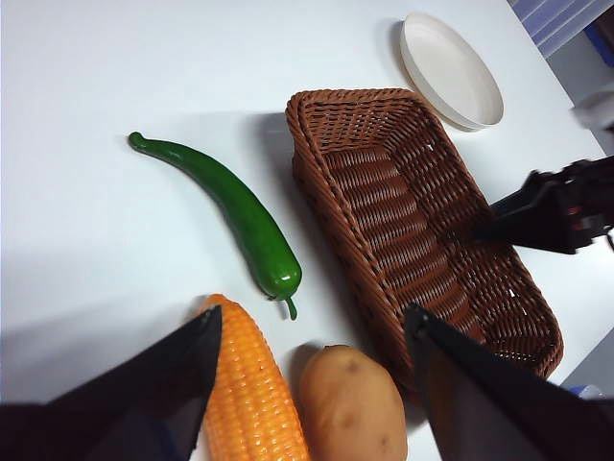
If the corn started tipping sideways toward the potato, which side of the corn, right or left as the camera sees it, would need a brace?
right

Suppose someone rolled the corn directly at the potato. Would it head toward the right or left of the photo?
right

